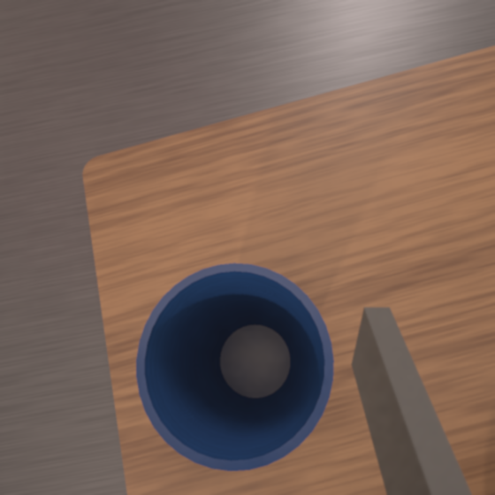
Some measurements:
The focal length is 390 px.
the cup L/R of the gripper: Right.
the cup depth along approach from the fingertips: 8.8 centimetres.
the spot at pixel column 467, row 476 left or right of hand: Right.
